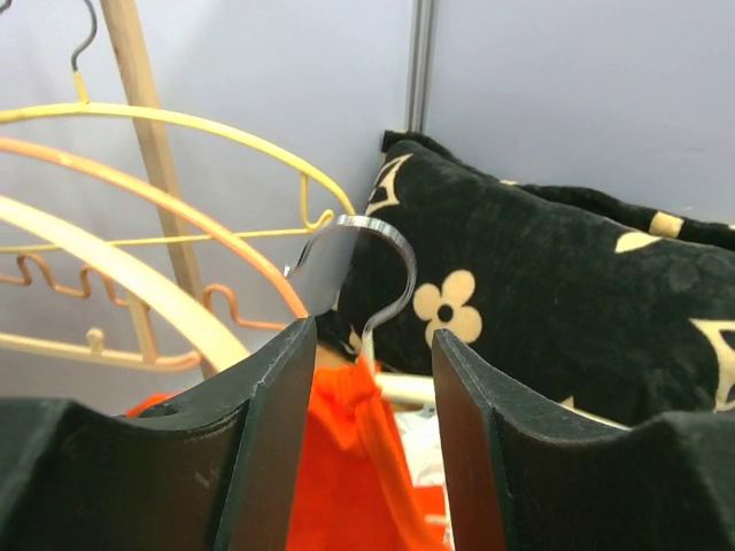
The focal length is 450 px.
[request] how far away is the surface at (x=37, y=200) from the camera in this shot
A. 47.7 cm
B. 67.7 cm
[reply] A
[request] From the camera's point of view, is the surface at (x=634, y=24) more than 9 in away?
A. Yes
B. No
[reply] A
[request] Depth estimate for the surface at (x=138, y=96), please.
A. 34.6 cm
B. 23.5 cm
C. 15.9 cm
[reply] A
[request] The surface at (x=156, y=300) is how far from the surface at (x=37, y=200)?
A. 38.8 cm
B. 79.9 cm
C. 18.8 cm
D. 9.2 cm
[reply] A
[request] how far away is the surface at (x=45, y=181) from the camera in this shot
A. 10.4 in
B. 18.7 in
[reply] B
